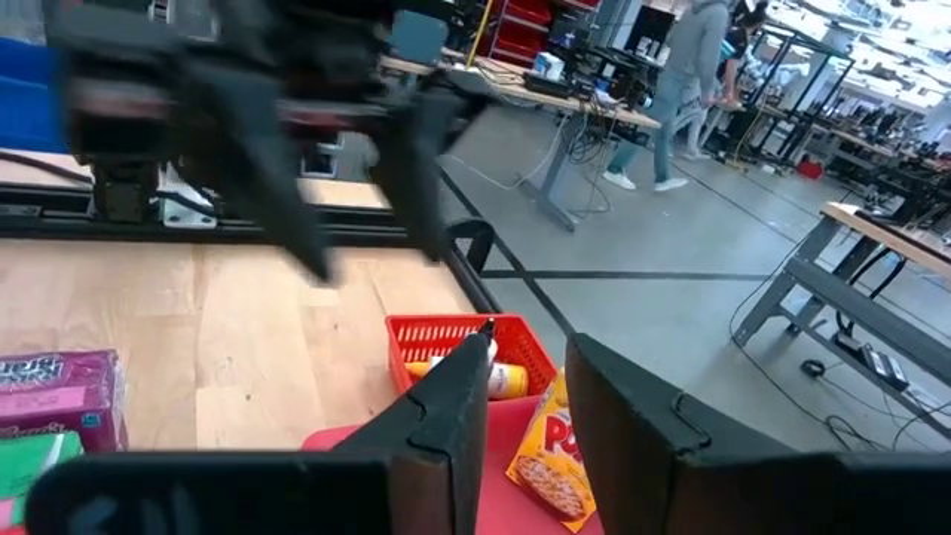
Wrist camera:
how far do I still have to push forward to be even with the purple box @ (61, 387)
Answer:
9.5 centimetres
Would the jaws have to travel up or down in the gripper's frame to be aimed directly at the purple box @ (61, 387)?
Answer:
down
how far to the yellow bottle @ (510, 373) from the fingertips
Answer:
36.3 centimetres
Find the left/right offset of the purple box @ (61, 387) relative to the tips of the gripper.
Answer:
left 20.7 centimetres
